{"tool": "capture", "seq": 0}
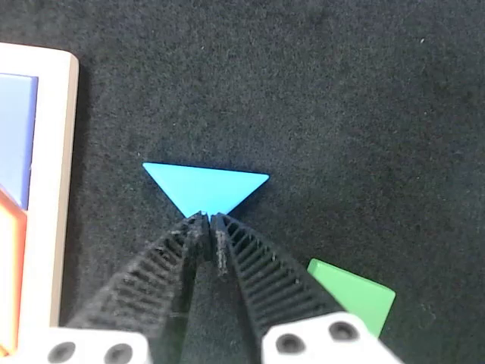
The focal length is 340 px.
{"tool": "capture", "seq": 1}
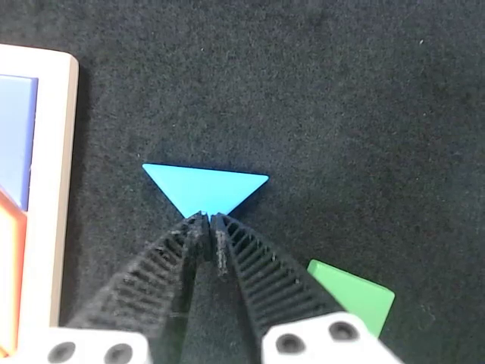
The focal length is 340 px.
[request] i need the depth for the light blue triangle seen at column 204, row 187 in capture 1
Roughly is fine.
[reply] 13 cm.
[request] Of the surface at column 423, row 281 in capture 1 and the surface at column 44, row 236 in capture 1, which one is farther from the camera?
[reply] The surface at column 423, row 281 in capture 1.
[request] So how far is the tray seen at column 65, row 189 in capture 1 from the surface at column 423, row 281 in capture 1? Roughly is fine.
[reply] 15 cm.
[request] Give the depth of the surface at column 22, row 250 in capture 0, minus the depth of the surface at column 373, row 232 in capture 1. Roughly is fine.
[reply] -2 cm.
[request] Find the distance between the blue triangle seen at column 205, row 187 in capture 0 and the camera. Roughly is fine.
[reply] 14 cm.
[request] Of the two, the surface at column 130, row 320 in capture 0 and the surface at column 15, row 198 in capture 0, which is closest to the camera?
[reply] The surface at column 130, row 320 in capture 0.
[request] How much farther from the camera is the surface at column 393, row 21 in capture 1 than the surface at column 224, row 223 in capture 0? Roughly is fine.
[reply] 2 cm.
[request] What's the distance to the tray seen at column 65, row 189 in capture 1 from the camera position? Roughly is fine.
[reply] 13 cm.
